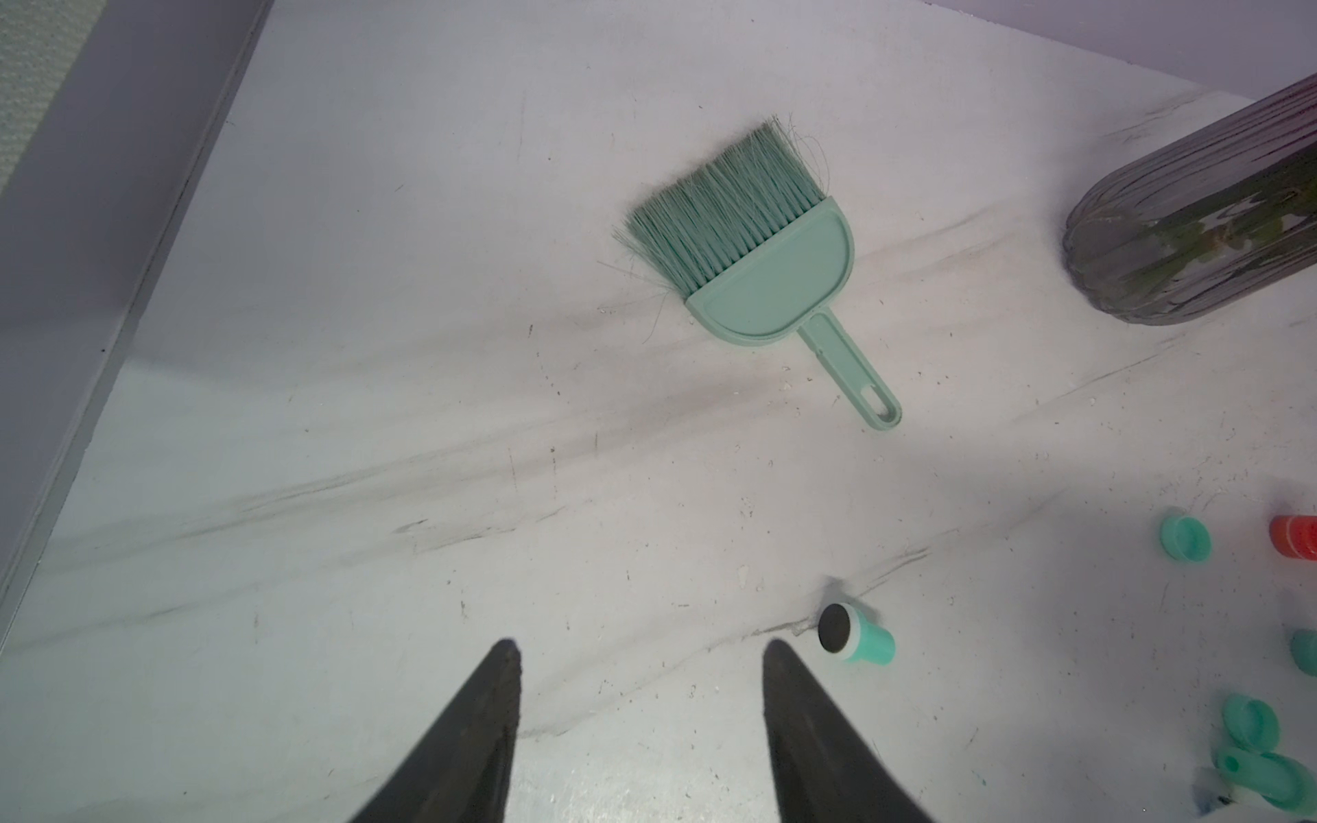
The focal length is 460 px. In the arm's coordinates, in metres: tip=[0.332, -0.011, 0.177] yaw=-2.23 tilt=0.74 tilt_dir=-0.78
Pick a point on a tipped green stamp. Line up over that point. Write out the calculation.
Tipped green stamp: at (855, 637)
Going straight down, the gripper lands at: (616, 587)
Gap right in the picture ~ 0.120 m
Gap up in the picture ~ -0.022 m
Picture right, in the arm's axes = (cos(yaw), sin(yaw)) = (cos(-2.23), sin(-2.23)) = (-0.612, -0.790)
Picture up, in the arm's axes = (-sin(yaw), cos(yaw)) = (0.790, -0.612)
Move = gap right * picture right + gap up * picture up = 0.120 * (-0.612, -0.790) + (-0.022) * (0.790, -0.612) = (-0.091, -0.081) m
Target = tip + move = (0.332, -0.011) + (-0.091, -0.081) = (0.241, -0.092) m
Length of the move = sqrt((-0.091)**2 + (-0.081)**2) = 0.122 m
Already lined up (within 0.02 m)? 0.122 >= 0.02, so no
